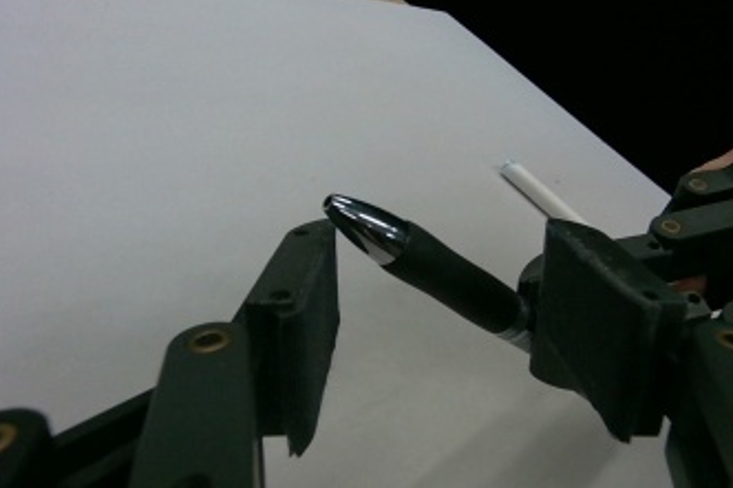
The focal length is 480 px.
the pen real width (millimetres) ... 11
